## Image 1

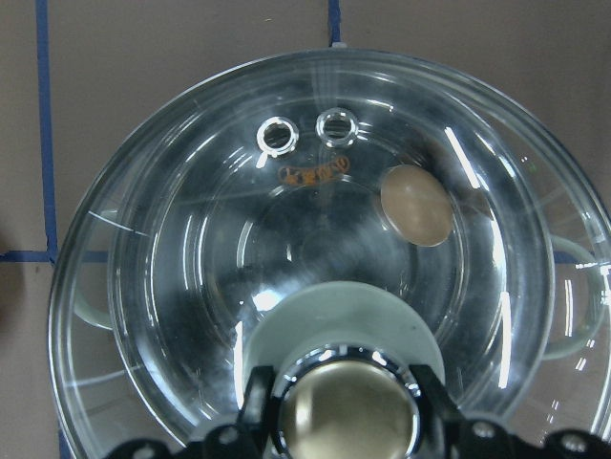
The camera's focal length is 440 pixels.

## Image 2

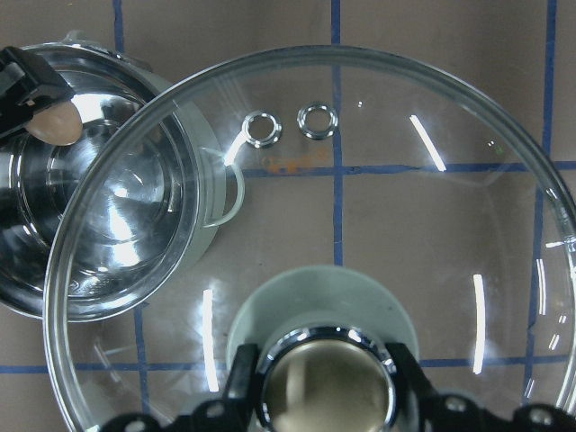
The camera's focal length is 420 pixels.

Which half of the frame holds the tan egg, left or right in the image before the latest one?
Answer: right
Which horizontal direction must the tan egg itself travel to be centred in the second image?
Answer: right
